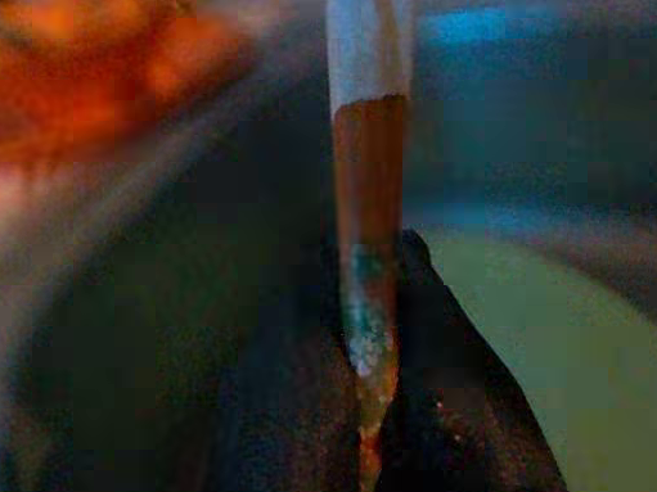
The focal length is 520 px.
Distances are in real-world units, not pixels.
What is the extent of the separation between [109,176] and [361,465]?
0.24 metres

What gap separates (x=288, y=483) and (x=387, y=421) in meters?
0.02

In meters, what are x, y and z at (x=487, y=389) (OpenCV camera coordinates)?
(0.019, 0.017, 0.062)

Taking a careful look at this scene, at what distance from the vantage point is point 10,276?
0.21 meters

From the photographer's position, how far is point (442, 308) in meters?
0.07

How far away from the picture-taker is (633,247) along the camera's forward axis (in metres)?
0.36

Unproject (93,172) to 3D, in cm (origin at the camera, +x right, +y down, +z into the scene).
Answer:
(-12.3, -3.8, 26.8)

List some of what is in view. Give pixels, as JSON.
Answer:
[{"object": "white band", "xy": [370, 82]}, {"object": "green plate", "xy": [589, 377]}]

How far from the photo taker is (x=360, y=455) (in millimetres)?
65

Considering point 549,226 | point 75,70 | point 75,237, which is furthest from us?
point 549,226

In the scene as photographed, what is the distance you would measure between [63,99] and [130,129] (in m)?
0.05

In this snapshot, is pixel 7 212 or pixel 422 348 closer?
pixel 422 348

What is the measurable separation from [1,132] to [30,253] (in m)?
0.14

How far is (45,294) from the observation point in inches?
7.93

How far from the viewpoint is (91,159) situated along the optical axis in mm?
279

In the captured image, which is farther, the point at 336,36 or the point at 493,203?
the point at 493,203

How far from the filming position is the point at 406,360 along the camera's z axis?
0.07 metres

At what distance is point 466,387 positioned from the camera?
61 mm
